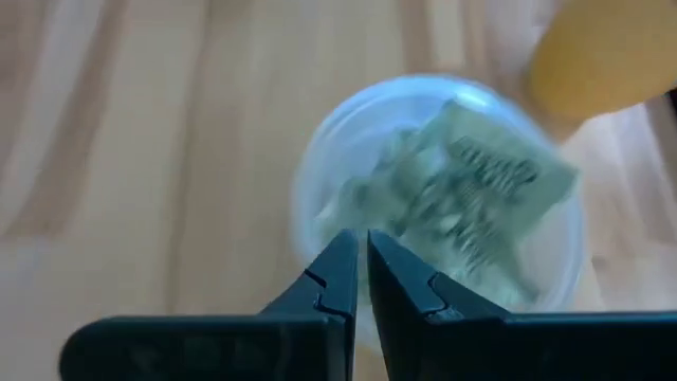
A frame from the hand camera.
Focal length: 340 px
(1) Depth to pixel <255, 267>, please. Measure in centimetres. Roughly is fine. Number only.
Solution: 19
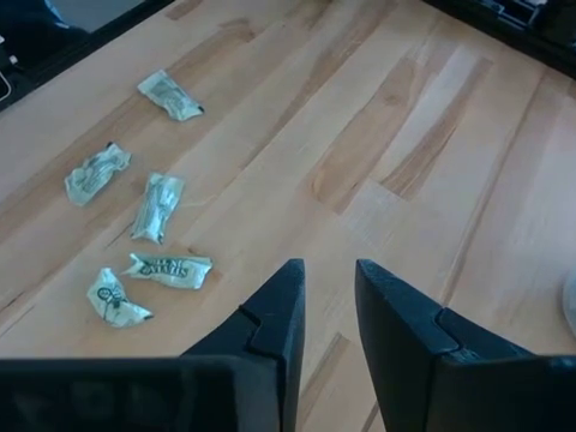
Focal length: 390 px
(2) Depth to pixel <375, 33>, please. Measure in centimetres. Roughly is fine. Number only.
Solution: 43
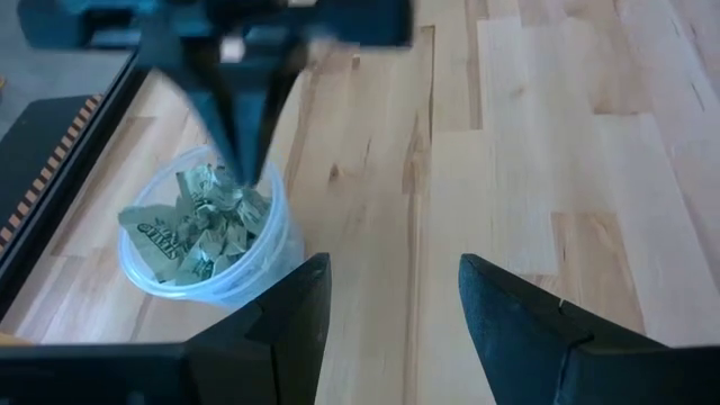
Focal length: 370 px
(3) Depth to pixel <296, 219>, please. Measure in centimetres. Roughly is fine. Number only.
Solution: 31
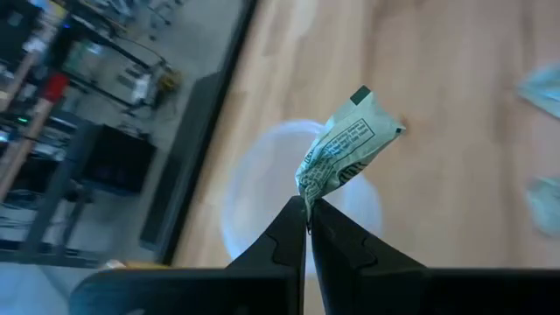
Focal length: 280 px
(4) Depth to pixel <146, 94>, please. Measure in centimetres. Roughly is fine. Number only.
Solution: 300
